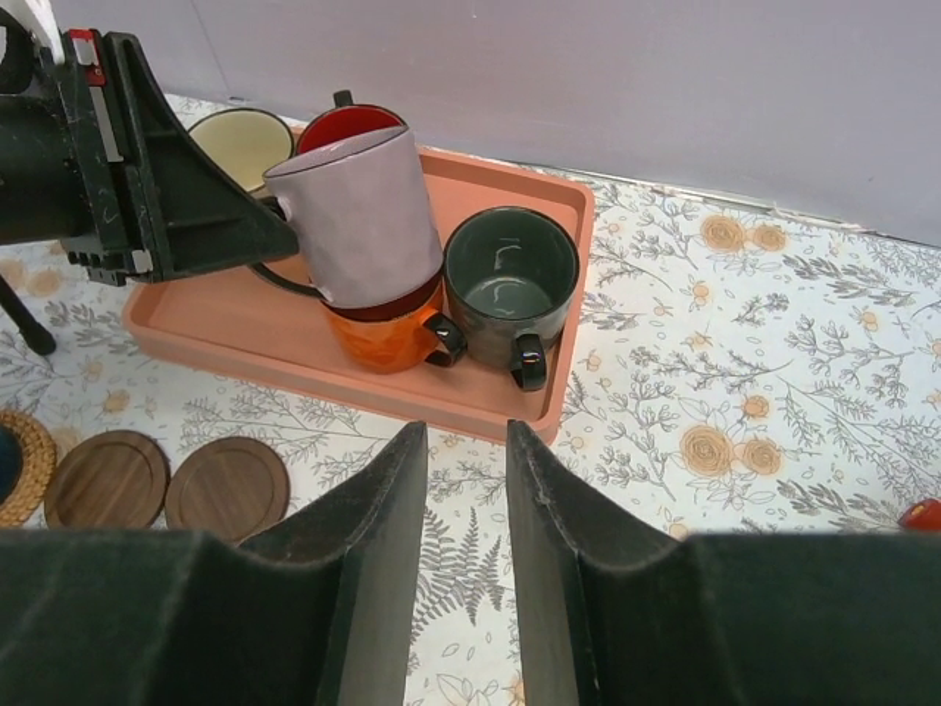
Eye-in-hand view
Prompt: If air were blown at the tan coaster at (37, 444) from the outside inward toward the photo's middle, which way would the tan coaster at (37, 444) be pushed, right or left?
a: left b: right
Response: b

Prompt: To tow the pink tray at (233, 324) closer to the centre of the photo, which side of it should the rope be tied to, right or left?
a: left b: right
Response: b

